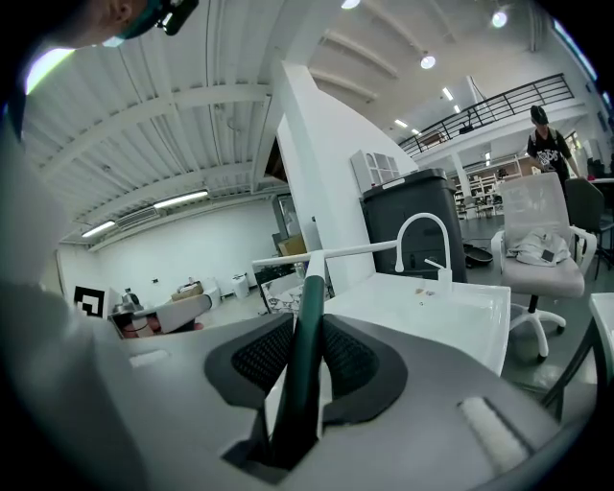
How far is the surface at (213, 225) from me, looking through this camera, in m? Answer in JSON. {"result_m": 3.5}
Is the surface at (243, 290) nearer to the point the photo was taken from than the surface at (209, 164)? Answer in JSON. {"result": false}
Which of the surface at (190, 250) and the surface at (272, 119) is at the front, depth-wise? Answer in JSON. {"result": "surface at (272, 119)"}
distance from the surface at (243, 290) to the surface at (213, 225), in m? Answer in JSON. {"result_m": 1.9}
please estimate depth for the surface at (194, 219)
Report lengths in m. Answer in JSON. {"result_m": 3.3}
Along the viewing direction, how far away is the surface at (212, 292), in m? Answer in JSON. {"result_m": 3.1}
